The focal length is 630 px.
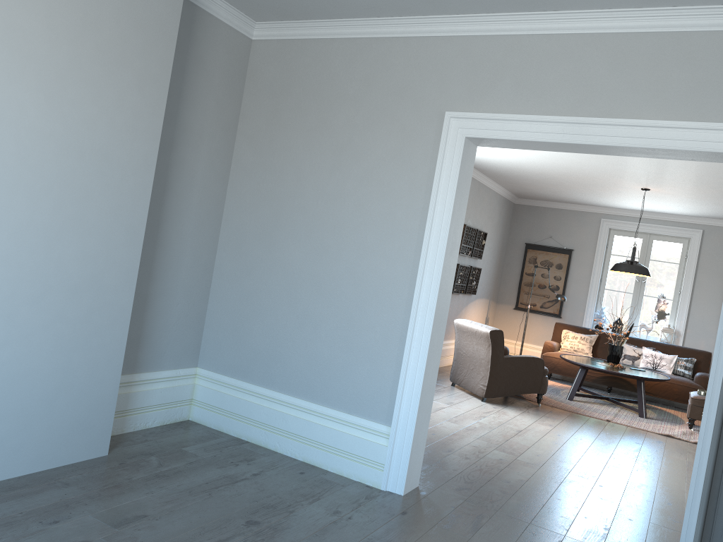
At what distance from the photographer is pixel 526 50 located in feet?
11.2

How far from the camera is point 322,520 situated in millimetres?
3052

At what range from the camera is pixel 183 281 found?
411cm

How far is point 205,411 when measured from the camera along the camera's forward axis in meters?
4.24

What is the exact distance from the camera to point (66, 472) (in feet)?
10.2

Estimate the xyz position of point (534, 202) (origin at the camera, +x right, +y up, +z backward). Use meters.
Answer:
(2.89, 1.09, -10.49)

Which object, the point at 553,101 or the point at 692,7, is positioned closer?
the point at 692,7

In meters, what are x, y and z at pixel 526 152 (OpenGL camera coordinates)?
(1.81, 1.25, -6.87)

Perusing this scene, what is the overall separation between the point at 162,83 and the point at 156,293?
1.30 metres

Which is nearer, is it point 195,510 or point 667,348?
point 195,510

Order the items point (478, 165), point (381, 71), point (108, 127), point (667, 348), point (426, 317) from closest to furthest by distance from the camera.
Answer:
1. point (108, 127)
2. point (426, 317)
3. point (381, 71)
4. point (478, 165)
5. point (667, 348)

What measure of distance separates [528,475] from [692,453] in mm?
2531

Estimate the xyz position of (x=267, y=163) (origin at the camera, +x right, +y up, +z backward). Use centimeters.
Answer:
(-63, 69, -419)

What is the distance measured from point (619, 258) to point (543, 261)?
1167 mm

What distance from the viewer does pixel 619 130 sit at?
315 centimetres

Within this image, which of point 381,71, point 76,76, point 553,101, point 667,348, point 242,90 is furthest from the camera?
point 667,348

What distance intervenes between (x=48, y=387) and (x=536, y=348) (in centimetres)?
856

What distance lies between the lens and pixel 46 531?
8.25ft

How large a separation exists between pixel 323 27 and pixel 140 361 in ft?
7.88

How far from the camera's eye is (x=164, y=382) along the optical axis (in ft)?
13.3

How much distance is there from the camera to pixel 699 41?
3023mm

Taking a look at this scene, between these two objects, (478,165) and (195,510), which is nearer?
(195,510)

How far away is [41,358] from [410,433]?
1.96 m
